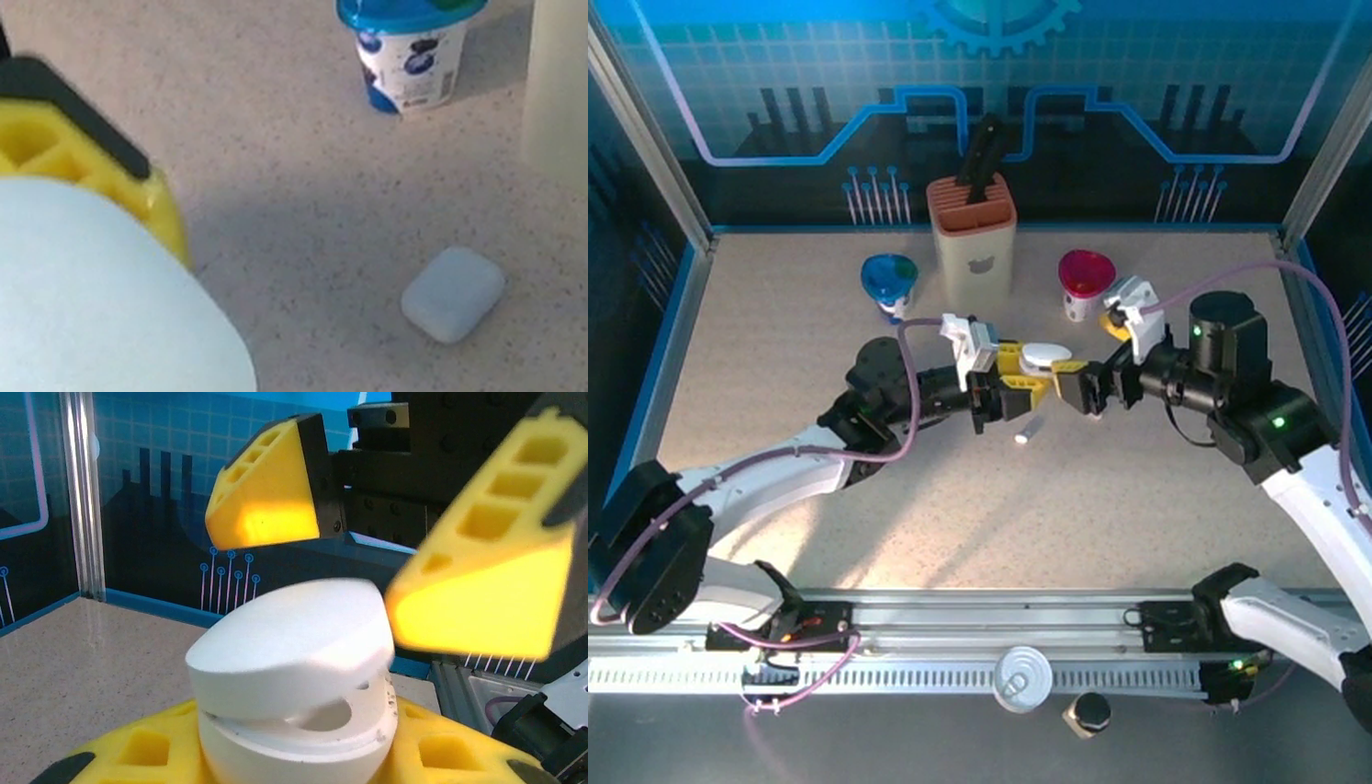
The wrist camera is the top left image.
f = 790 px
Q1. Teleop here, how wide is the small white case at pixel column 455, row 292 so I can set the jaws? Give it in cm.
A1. 5.7 centimeters

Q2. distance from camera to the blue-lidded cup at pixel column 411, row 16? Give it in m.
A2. 0.502 meters

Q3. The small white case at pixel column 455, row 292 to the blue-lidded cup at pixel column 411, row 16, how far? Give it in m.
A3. 0.177 meters

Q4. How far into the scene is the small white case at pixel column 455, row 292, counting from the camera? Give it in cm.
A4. 45.3 centimeters

